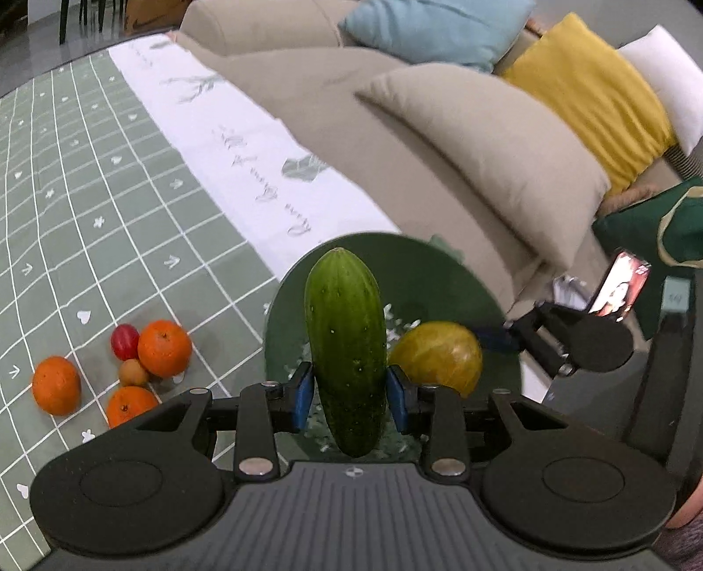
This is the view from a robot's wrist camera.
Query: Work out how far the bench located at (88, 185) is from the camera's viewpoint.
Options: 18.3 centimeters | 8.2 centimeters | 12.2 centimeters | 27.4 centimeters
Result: 27.4 centimeters
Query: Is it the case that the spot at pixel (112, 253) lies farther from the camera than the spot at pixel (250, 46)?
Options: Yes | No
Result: No
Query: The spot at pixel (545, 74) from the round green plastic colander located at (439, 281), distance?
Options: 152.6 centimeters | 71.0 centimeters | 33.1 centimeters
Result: 71.0 centimeters
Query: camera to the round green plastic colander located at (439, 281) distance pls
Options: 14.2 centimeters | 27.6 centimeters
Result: 27.6 centimeters
